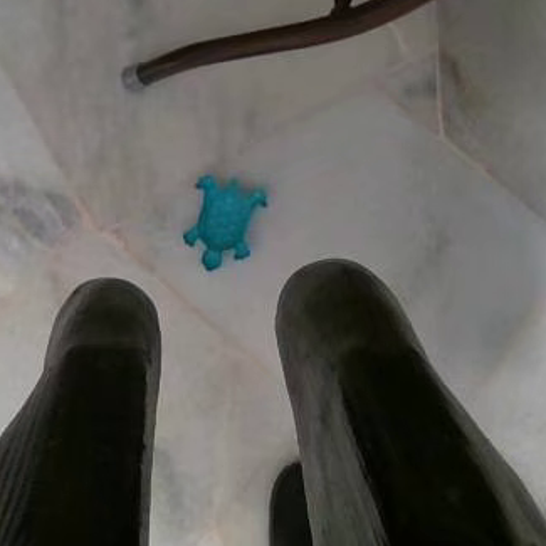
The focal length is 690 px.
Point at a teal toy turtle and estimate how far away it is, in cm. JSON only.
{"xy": [224, 219], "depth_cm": 63.3}
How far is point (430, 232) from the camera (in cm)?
62.4
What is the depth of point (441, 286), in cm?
62.0
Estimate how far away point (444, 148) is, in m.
0.629
